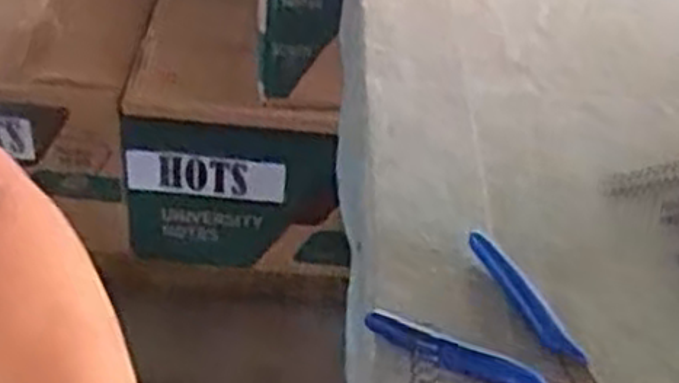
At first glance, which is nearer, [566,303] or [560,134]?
[566,303]

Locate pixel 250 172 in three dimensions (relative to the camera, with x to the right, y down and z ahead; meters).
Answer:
(-0.123, -0.026, 1.436)

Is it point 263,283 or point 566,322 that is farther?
point 263,283

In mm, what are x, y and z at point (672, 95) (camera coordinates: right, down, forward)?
(220, -63, 670)

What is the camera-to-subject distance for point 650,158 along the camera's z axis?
0.62 meters

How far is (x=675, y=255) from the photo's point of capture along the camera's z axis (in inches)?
21.57

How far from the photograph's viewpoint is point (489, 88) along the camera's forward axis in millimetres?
672

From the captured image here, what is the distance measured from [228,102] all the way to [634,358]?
0.96 m

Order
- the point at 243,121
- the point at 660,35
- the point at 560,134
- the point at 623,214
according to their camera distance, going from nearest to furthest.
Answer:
1. the point at 623,214
2. the point at 560,134
3. the point at 660,35
4. the point at 243,121

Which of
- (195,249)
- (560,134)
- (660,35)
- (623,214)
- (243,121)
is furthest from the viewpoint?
(195,249)

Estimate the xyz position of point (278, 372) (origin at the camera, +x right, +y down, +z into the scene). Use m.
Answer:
(-0.087, 0.256, 1.456)

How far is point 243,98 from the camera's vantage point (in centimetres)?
139.8

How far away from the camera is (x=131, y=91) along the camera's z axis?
1.45 m

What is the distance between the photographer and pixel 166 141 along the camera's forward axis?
144.9cm

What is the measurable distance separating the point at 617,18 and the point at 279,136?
2.282 ft

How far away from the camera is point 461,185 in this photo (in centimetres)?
58.9

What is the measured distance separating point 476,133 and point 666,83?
0.15 meters

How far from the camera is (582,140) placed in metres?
0.63

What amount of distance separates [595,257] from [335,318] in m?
1.01

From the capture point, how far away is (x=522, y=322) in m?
0.50

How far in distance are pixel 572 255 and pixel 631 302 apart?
0.04 metres

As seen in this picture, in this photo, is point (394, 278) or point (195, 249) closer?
point (394, 278)

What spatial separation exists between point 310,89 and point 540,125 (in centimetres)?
71.2
